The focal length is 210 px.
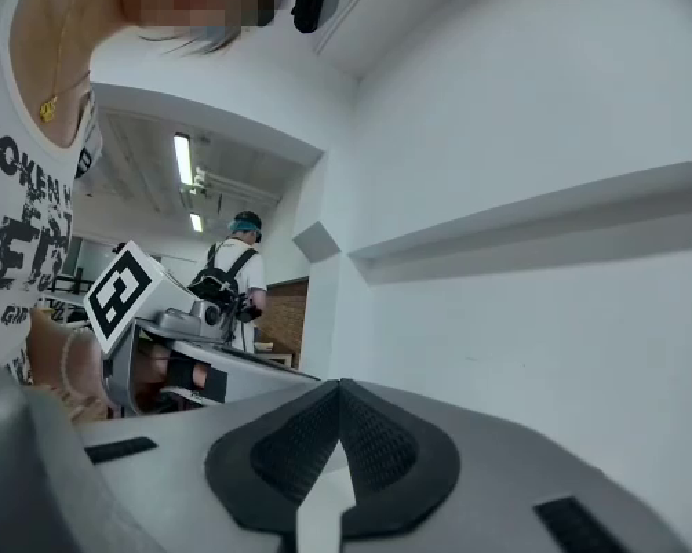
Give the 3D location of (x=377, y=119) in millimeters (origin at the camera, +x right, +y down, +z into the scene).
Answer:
(214, -1068, 1208)

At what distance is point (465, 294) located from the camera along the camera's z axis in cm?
73.4

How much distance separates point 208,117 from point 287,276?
165.5 cm

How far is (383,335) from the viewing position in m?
1.06

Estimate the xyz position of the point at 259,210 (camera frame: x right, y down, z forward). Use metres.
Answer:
(-1.964, -1.518, 4.414)

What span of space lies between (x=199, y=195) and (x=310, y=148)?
3.34 metres

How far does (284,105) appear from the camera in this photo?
1.21 metres

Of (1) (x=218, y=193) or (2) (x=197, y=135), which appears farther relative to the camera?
(1) (x=218, y=193)

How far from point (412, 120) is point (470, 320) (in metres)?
1.01

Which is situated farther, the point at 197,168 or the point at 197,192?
the point at 197,192

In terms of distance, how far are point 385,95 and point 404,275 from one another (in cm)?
127.3

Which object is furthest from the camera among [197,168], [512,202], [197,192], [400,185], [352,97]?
[197,192]

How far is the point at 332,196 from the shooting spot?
121.9cm

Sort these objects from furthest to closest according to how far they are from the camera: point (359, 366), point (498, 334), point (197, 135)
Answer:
1. point (197, 135)
2. point (359, 366)
3. point (498, 334)

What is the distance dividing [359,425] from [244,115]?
1609 millimetres

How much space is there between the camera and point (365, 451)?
7.8 cm

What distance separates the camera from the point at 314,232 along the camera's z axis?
1254 mm

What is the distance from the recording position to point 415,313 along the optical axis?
3.014 ft

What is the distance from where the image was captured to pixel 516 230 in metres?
0.60

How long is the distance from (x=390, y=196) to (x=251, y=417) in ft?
3.39

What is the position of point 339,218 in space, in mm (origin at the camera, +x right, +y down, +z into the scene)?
(-36, -348, 1216)

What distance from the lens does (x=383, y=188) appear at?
102.0 centimetres

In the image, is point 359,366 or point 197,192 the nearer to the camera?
point 359,366
